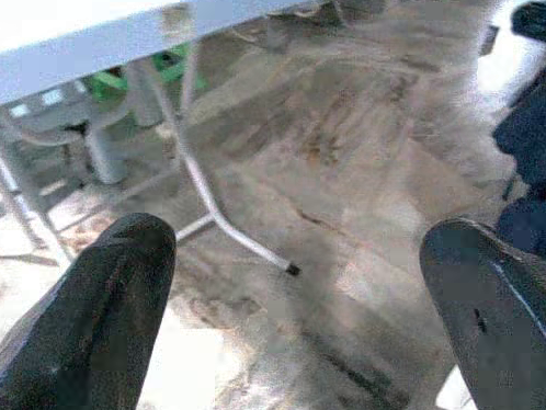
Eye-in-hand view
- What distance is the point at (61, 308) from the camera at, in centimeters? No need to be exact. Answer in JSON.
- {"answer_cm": 6}
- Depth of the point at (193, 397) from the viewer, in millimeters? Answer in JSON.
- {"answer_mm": 871}
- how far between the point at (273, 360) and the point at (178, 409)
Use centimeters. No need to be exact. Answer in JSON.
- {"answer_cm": 21}
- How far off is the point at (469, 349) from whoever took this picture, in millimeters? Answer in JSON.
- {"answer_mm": 82}
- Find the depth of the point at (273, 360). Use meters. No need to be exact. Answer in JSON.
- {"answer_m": 0.92}
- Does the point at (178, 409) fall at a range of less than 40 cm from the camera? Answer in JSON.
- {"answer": false}
